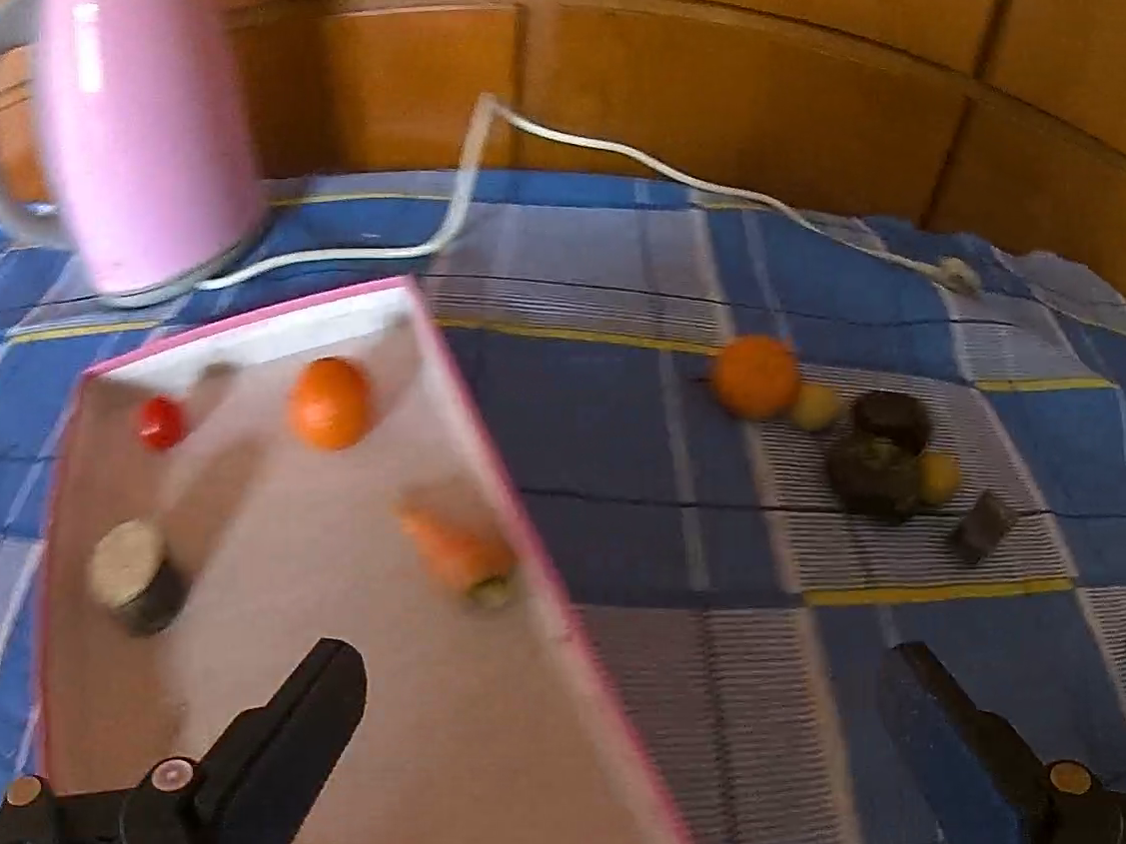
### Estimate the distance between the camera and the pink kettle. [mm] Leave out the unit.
253

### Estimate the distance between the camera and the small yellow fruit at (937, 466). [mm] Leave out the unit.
272

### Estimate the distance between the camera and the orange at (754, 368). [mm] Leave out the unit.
285

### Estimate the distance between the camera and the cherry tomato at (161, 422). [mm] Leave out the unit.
222

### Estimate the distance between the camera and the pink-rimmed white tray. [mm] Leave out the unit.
157

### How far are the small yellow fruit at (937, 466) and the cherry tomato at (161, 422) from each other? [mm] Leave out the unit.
367

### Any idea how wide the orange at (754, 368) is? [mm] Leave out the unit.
43

